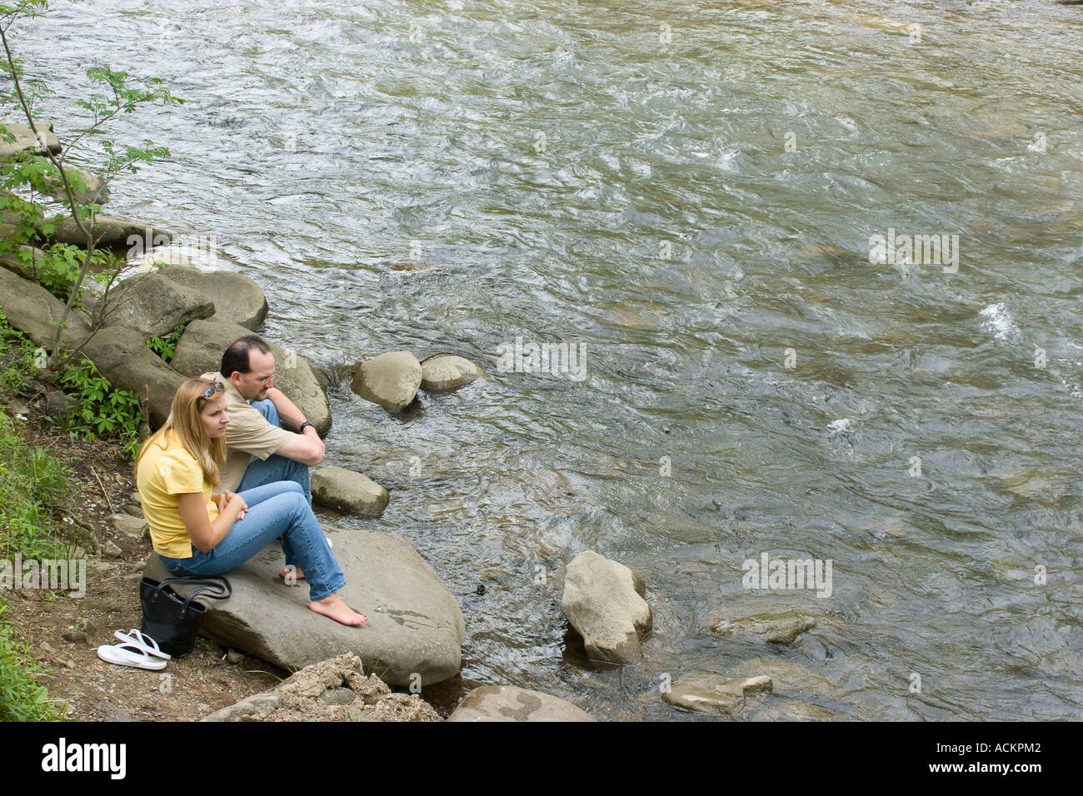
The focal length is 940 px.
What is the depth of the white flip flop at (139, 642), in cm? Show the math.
Opposite edges: (115, 631), (171, 657)
Real size ≈ 31.2 cm
Size in the image = sqrt((171 - 115)^2 + (657 - 631)^2) = 62 px
Depth = focal length * real size / size in the image = 940 * 31.2 / 62 = 473.0 cm
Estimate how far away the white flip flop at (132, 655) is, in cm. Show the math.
Opposite edges: (97, 650), (167, 663)
Real size ≈ 35.6 cm
Size in the image = sqrt((167 - 97)^2 + (663 - 650)^2) = 71 px
Depth = focal length * real size / size in the image = 940 * 35.6 / 71 = 471.3 cm
